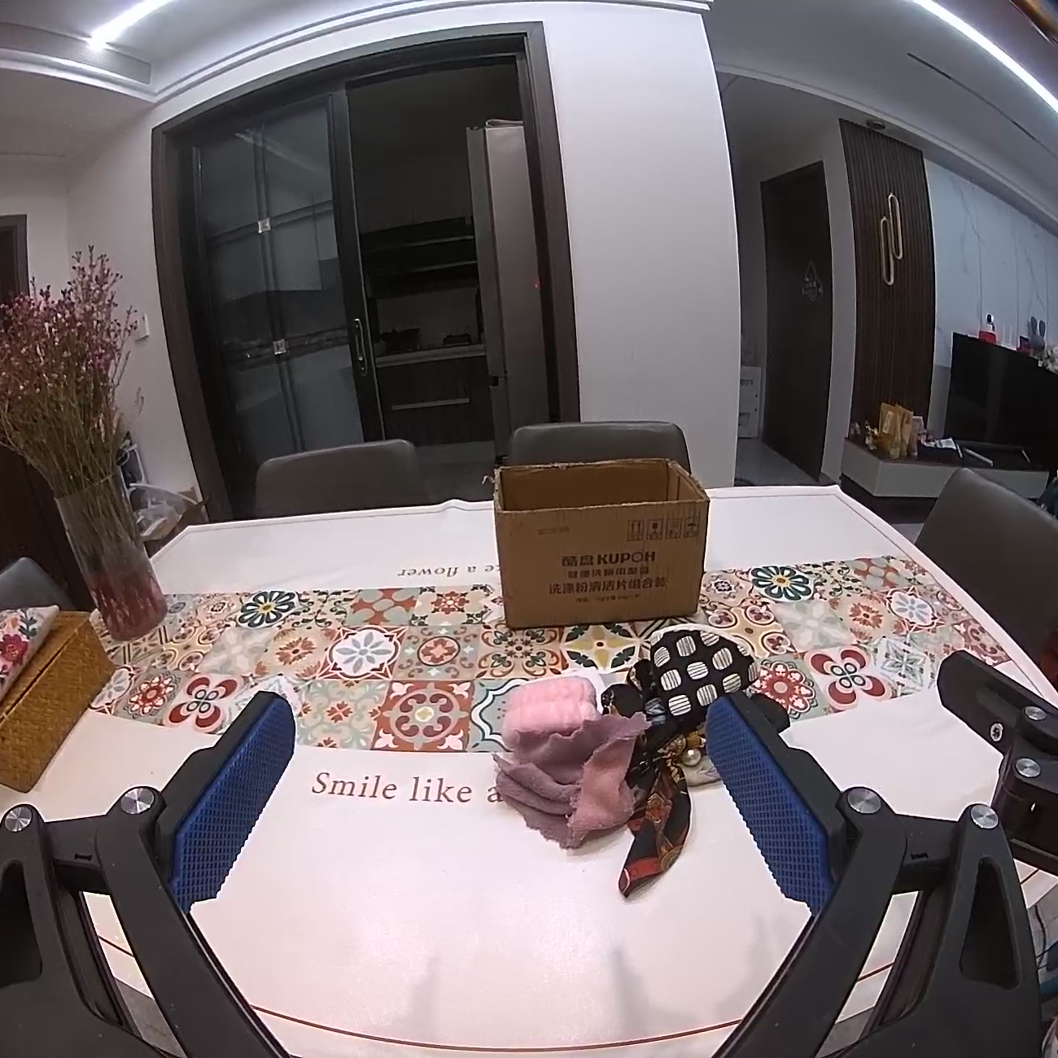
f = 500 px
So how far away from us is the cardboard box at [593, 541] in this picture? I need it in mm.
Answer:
522 millimetres.
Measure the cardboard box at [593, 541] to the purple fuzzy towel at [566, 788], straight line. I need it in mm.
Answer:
260 millimetres.
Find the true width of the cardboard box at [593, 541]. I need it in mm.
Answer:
227 millimetres.
